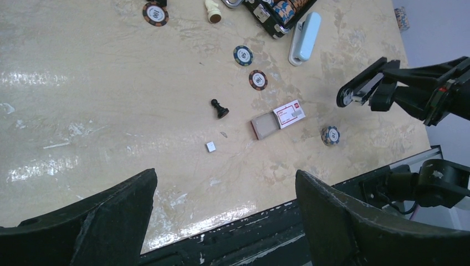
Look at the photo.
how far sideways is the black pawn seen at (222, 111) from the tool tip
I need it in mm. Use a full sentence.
For the fingers to line up with the black pawn seen at (222, 111), the hand should shift 18 millimetres left.
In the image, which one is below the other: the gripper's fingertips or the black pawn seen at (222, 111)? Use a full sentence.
The gripper's fingertips appear below the black pawn seen at (222, 111) in the image.
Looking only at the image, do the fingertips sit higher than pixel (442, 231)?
Yes.
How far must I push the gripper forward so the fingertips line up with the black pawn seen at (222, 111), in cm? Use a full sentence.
Moving straight along its axis, the tool tip reaches the level of the black pawn seen at (222, 111) after 20.6 centimetres.
